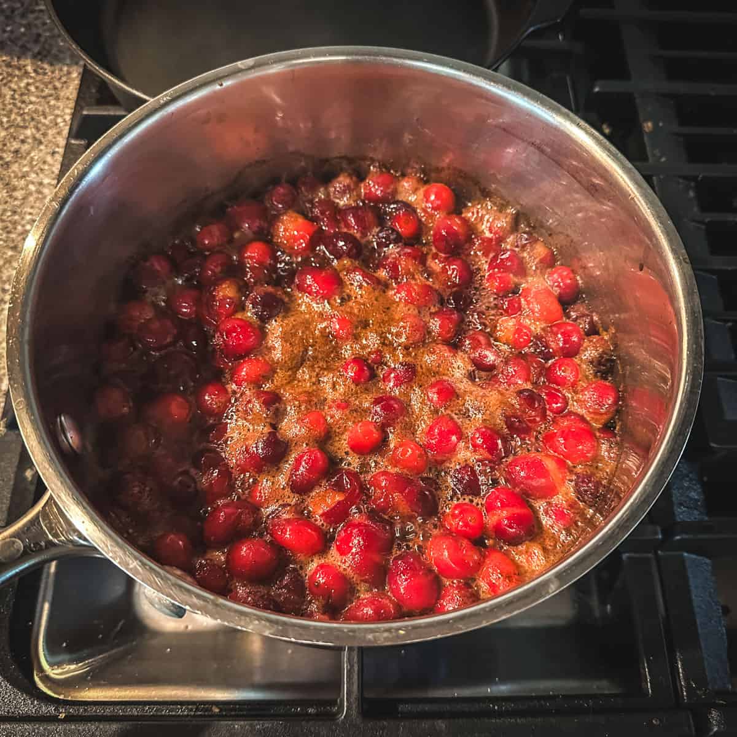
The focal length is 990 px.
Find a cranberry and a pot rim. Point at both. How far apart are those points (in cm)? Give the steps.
Cranberry: pixel (412, 583), depth: about 29.7 cm
Pot rim: pixel (414, 624), depth: about 25.1 cm
Offset in the image plane: about 0.2 cm
Depth offset = 29.7 - 25.1 = 4.6 cm
Distance = sqrt(offset in the image plane^2 + depth offset^2) = sqrt(0.2^2 + 4.6^2) = 4.6 cm
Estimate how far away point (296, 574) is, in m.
0.30
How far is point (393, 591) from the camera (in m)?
0.30
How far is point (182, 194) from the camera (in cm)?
35.2
